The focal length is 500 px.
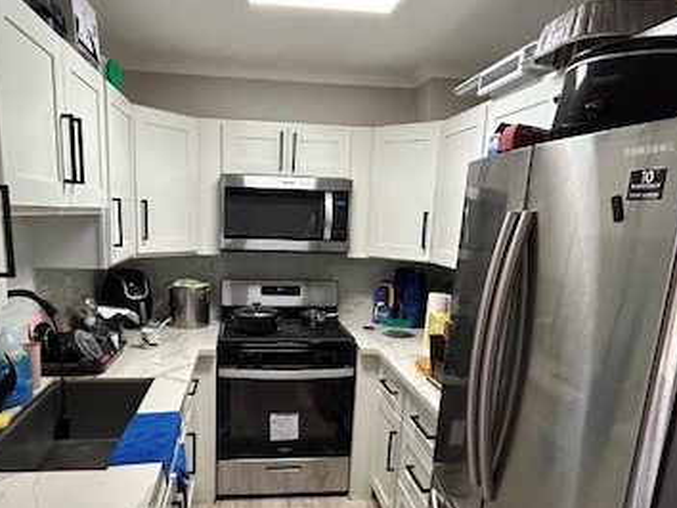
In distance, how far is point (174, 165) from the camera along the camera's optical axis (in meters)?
2.75

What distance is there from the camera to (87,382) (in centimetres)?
188

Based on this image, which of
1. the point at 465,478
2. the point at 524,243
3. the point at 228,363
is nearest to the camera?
the point at 524,243

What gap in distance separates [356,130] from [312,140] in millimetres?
263

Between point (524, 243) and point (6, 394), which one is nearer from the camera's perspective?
point (524, 243)

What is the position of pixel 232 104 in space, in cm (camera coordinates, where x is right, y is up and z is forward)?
(-66, 89, 316)

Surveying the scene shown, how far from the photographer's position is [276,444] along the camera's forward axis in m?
2.63

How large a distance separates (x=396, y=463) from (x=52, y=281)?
1823 millimetres

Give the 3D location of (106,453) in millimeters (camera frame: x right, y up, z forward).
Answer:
(-869, -747, 1726)

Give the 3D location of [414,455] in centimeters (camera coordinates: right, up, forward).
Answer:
(32, -88, 208)

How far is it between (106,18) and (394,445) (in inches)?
95.4

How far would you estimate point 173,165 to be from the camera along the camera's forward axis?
108 inches

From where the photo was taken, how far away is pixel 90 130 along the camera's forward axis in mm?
1879

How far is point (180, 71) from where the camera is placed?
10.0 feet

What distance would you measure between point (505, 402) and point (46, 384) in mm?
1606

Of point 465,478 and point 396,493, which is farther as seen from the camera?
point 396,493

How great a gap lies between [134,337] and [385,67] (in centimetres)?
212

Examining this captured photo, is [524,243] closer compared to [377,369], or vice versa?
[524,243]

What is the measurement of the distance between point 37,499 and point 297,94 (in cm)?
270

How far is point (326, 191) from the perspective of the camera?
2.86 m

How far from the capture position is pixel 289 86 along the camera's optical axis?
3.22 m

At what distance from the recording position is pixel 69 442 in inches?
69.3

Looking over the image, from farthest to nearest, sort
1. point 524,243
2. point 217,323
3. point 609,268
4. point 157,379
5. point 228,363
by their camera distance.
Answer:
point 217,323, point 228,363, point 157,379, point 524,243, point 609,268
